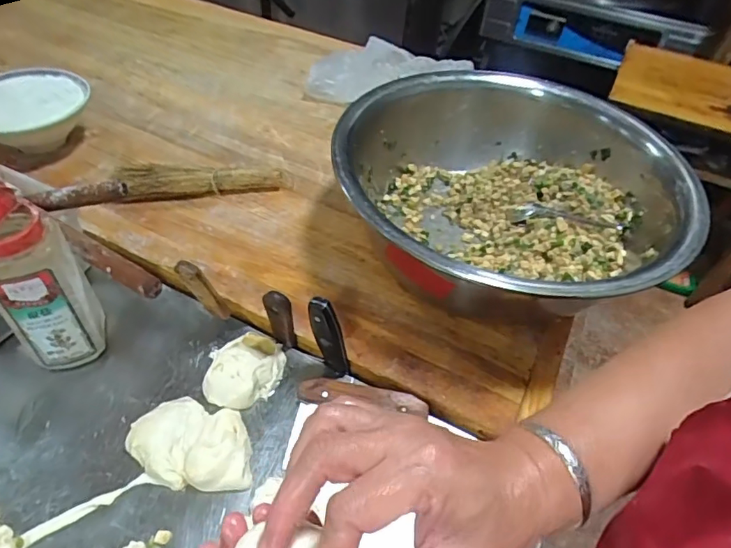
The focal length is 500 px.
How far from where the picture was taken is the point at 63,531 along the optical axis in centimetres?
47.9

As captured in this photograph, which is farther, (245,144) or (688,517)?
(245,144)

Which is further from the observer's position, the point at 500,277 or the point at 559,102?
the point at 559,102

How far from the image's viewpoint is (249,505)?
1.688 ft

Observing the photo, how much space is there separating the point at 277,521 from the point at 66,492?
399 mm

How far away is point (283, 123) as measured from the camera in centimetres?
102.1

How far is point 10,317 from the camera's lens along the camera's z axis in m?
0.523

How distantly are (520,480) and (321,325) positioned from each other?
0.331m

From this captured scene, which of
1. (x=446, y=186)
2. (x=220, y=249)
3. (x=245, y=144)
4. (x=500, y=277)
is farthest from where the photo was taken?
(x=245, y=144)

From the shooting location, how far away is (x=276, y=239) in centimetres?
76.2

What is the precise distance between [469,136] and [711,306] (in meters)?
0.590

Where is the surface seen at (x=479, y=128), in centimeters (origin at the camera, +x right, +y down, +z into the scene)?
(19.3, -24.7, 86.5)

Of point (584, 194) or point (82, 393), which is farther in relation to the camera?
point (584, 194)

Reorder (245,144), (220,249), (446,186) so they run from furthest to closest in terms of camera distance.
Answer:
(245,144)
(446,186)
(220,249)

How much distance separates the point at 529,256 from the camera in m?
0.694

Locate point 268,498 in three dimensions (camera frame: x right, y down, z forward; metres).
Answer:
(-0.097, 0.225, 0.500)

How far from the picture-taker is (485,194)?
2.732 feet

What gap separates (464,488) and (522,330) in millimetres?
467

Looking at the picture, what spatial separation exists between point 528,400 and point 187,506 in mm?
395

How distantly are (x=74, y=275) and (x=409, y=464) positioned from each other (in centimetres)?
47.6

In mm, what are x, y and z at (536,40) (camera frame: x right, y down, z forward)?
(627, -860, 1884)

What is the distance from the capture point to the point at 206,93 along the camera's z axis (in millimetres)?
1089

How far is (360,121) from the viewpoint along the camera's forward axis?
0.735 meters
